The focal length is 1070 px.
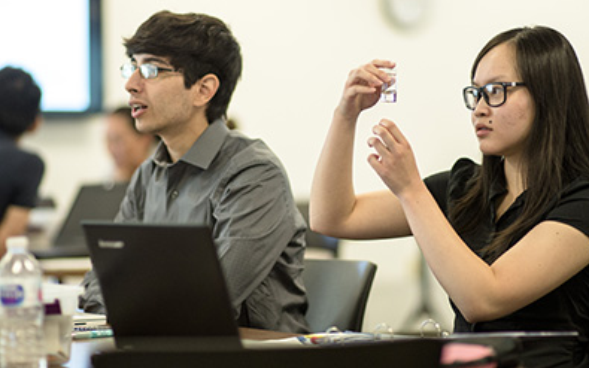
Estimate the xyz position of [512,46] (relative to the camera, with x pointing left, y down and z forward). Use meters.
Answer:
(-0.47, -0.30, 2.28)

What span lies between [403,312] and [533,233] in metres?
4.45

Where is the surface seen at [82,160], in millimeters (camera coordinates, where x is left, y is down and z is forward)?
(1157, -131, 5834)

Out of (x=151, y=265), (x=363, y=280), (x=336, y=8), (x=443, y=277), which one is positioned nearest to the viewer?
(x=151, y=265)

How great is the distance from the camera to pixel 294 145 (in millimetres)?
6227

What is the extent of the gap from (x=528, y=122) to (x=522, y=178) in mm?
134

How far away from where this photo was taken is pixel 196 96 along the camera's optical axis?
282 centimetres

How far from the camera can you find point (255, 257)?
248 centimetres

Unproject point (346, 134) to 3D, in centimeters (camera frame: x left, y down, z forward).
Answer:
(-12, -11, 243)

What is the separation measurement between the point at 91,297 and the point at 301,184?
145 inches

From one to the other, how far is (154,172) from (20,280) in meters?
1.26

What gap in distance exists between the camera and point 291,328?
100.0 inches

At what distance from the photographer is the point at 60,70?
18.7 feet

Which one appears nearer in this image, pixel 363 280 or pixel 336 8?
pixel 363 280

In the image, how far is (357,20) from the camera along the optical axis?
6.31 m

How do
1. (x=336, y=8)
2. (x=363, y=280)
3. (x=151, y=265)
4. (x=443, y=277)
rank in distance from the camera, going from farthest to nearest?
(x=336, y=8), (x=363, y=280), (x=443, y=277), (x=151, y=265)

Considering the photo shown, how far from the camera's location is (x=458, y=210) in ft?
7.83

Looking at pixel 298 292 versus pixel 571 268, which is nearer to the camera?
pixel 571 268

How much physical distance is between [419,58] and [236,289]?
13.7 feet

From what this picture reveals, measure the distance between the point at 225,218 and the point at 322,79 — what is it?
3.74 metres

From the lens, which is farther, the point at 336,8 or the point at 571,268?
the point at 336,8

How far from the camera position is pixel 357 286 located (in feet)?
8.37

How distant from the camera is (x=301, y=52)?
6.19 meters
